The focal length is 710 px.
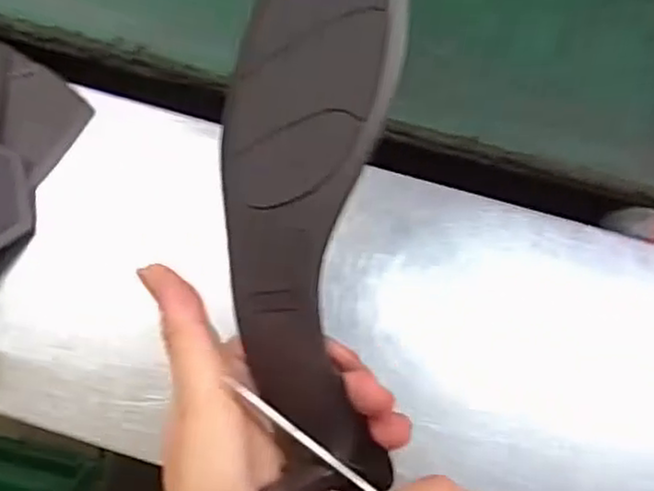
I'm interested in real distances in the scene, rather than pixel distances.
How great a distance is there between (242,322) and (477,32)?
0.292 m

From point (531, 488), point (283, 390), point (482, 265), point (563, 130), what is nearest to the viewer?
point (283, 390)

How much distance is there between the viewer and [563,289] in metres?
0.407

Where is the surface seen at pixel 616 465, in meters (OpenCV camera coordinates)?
(0.149, 0.115, 0.368)

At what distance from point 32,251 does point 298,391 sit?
0.226 meters

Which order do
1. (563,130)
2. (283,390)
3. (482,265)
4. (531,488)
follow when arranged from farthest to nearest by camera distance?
1. (563,130)
2. (482,265)
3. (531,488)
4. (283,390)

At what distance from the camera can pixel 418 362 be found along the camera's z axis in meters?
0.385

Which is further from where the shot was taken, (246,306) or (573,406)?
(573,406)

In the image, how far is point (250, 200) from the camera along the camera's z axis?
272 mm

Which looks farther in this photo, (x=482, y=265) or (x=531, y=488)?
(x=482, y=265)

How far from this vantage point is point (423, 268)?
402mm

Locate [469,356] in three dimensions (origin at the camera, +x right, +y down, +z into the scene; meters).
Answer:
(0.076, 0.061, 0.385)

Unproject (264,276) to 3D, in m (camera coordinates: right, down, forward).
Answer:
(-0.024, 0.012, 0.266)

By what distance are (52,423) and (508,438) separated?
24.4cm

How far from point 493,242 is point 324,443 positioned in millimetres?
192

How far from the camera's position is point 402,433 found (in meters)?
0.255

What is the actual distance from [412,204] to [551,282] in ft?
0.293

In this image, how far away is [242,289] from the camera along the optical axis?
27.3 centimetres

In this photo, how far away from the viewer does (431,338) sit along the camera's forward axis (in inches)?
15.33

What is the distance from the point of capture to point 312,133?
10.18 inches

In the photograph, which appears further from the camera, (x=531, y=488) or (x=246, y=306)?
(x=531, y=488)

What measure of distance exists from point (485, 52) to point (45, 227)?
29.5cm

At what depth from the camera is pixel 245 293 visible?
273 millimetres
